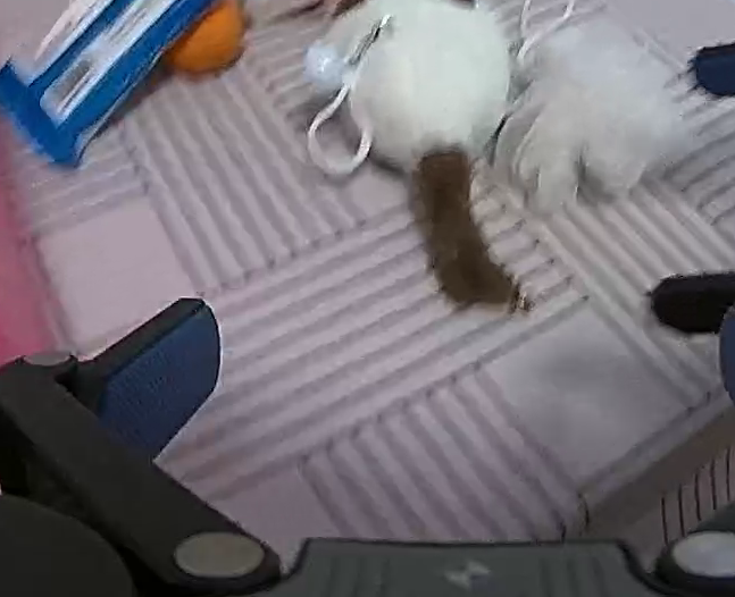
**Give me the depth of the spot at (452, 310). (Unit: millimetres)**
Approx. 325mm

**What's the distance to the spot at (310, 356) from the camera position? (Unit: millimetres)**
Approx. 314mm

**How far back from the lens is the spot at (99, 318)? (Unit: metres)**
Approx. 0.321m

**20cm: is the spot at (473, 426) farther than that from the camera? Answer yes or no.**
Yes

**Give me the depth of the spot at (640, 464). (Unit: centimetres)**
Approx. 28.7cm

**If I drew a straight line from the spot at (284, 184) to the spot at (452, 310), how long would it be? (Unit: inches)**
Approx. 3.6in

